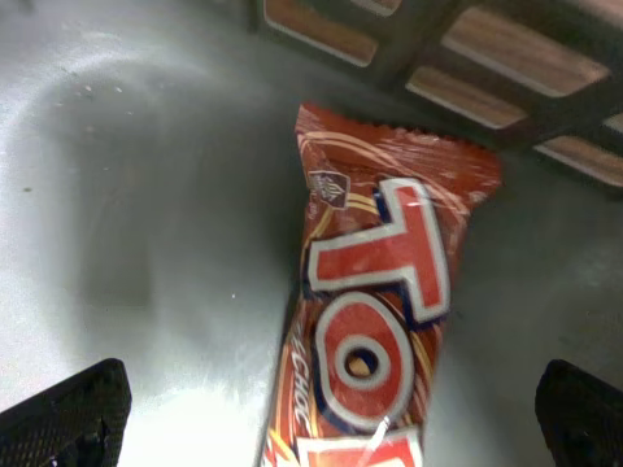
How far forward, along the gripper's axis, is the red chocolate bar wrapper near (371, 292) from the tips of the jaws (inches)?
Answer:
0.5 inches
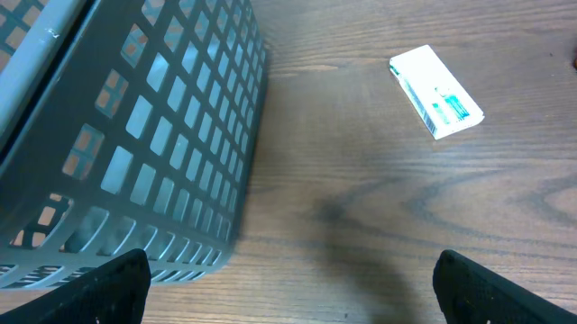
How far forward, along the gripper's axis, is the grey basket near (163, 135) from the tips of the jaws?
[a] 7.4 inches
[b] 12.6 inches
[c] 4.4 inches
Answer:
[c]
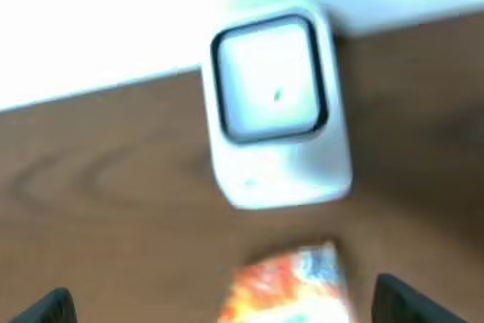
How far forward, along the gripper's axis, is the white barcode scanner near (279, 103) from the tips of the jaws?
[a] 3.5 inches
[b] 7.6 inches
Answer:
[b]
